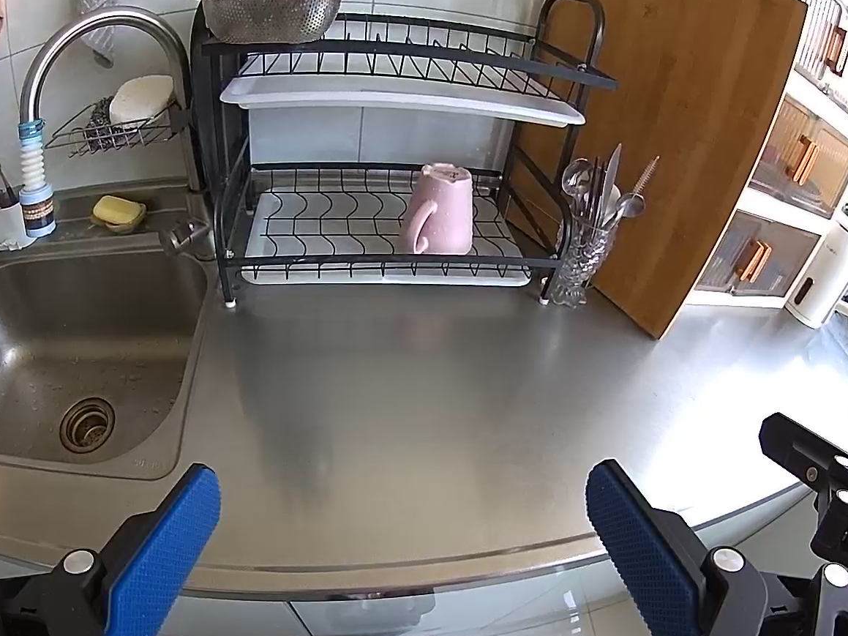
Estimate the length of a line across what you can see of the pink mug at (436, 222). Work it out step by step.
Actual span ≈ 11.5 cm
Endpoints: (435, 255), (439, 162)
Span in the image = √((439 - 435)² + (255 - 162)²) = 93 px
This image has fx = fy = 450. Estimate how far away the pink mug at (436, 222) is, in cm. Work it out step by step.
Distance = focal length × actual span / span in the image = 450 × 11.5 / 93 = 55.6 cm
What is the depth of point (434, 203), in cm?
50.7
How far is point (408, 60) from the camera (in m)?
0.547
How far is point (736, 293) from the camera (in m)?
0.640
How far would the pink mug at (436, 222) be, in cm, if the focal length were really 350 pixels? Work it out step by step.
Distance = focal length × actual span / span in the image = 350 × 11.5 / 93 = 43.3 cm
